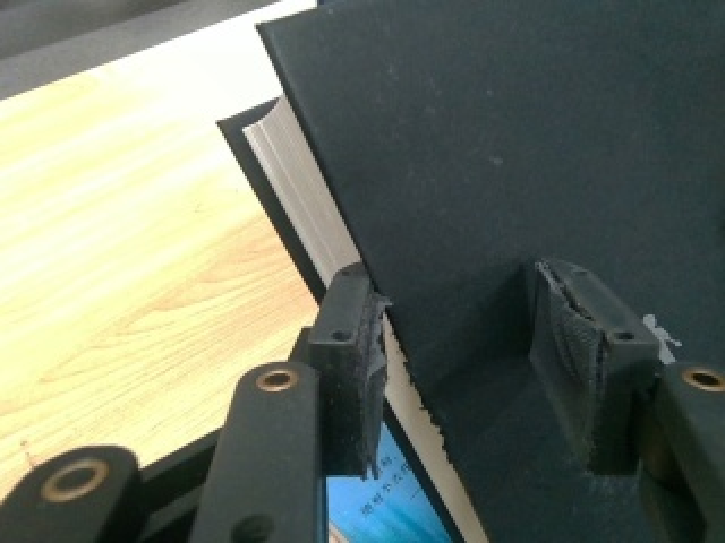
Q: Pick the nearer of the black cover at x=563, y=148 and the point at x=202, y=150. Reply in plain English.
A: Comparing the black cover at x=563, y=148 and the point at x=202, y=150, the smaller distance from the camera belongs to the black cover at x=563, y=148.
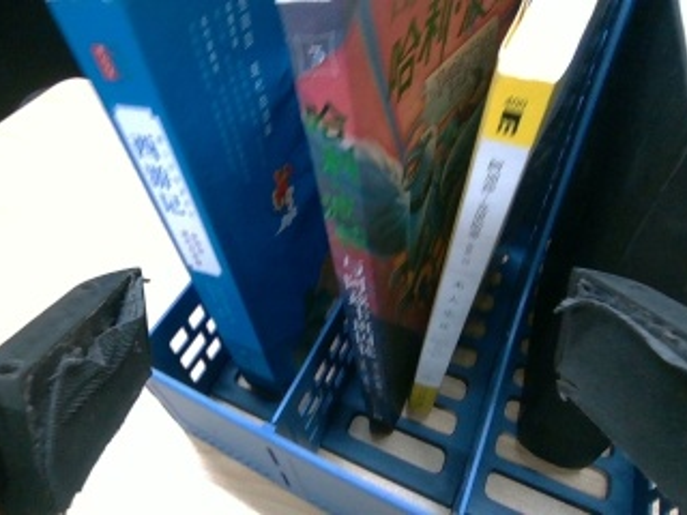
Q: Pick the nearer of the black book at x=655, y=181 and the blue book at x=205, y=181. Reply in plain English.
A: Comparing the black book at x=655, y=181 and the blue book at x=205, y=181, the smaller distance from the camera belongs to the black book.
